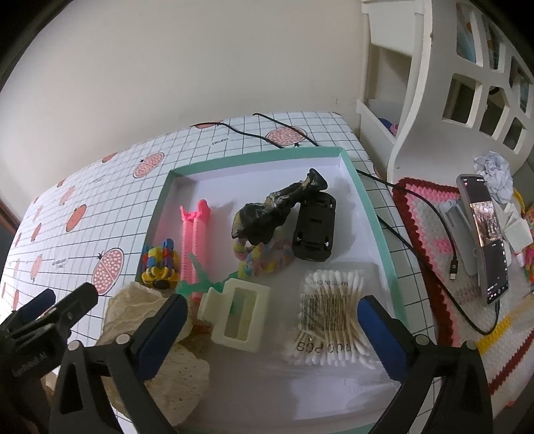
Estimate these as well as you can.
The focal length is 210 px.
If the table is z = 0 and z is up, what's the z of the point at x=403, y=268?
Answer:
0.0 centimetres
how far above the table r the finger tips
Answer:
5.3 centimetres
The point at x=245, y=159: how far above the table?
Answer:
2.6 centimetres
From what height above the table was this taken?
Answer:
18.1 centimetres
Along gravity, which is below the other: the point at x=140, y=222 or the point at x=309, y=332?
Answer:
The point at x=140, y=222
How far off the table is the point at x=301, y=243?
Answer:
3.0 centimetres
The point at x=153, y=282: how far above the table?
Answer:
3.1 centimetres
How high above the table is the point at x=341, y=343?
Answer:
3.3 centimetres
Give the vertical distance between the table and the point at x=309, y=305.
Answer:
3.2 centimetres
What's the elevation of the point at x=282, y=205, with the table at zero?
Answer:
5.0 centimetres
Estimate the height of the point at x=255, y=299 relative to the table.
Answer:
3.3 centimetres
